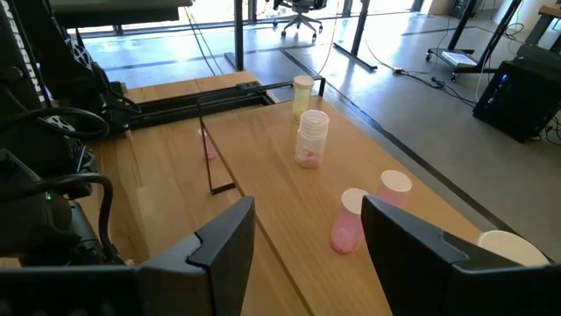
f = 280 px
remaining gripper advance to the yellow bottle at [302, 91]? 284 millimeters
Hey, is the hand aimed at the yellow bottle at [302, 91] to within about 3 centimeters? yes
